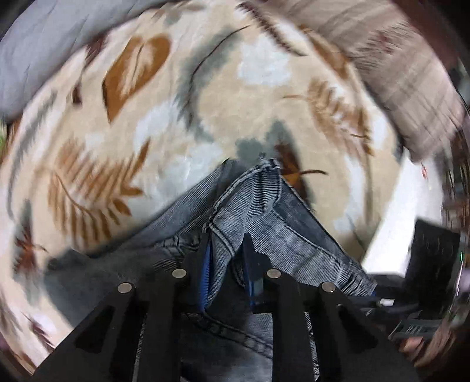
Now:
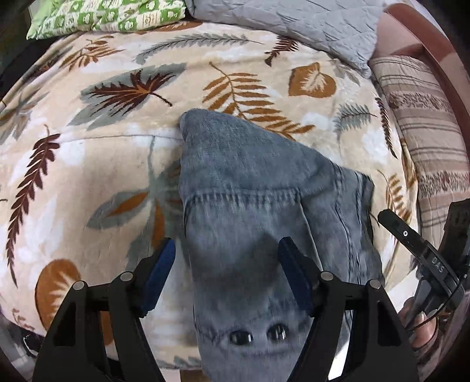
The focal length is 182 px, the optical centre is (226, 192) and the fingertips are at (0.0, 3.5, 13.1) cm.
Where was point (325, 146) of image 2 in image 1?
[172, 162]
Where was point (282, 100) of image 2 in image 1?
[106, 139]
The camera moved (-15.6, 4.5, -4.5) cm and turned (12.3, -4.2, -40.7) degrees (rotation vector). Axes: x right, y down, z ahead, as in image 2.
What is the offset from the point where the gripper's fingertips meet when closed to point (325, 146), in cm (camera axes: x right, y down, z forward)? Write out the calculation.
Match in image 1: (172, 162)
Lens distortion: too large to triangulate
Depth by eye ≈ 22.2 cm
Right of the camera ≈ 13.9 cm
Down from the camera ≈ -6.5 cm
Offset = (right, down, depth) - fingertips = (13.9, -6.5, 22.2) - (0.0, 3.5, 13.1) = (13.9, -10.0, 9.1) cm
Between the fingers? no
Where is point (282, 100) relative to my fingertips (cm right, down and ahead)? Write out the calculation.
Match in image 1: (106, 139)
Lens distortion: too large to triangulate
Depth by eye ≈ 24.6 cm
Right of the camera ≈ 8.8 cm
Down from the camera ≈ -14.3 cm
Offset = (right, down, depth) - fingertips = (8.8, -14.3, 24.6) - (0.0, 3.5, 13.1) = (8.8, -17.8, 11.5) cm
Between the fingers? no
